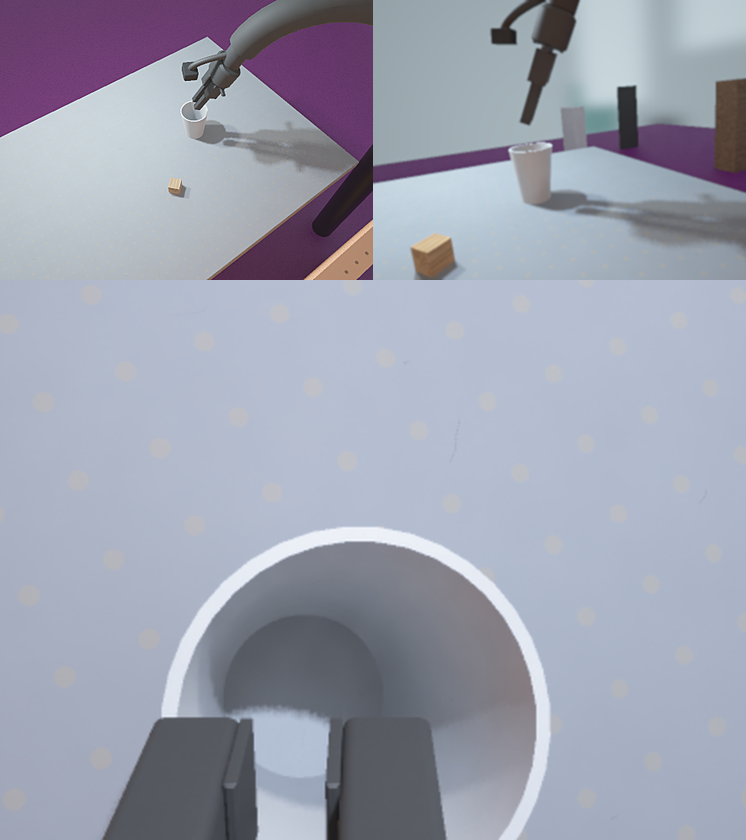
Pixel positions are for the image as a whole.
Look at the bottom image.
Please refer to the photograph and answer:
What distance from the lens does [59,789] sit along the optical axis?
0.259 meters

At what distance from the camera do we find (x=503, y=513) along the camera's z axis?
29.5 cm

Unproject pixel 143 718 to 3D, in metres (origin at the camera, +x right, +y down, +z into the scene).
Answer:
(-0.070, 0.048, 0.266)

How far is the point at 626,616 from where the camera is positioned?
0.986 feet

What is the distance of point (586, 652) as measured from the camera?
296 mm

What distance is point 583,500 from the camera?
0.301 m

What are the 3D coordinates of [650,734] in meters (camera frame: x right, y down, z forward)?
(0.095, 0.059, 0.298)

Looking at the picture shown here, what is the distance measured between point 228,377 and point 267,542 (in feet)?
0.182

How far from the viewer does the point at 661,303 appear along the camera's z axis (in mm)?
315

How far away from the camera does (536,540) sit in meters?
0.297

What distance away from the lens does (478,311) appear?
0.985 feet

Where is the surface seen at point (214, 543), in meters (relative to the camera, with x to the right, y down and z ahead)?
(-0.050, -0.005, 0.275)

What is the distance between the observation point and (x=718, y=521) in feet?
1.020
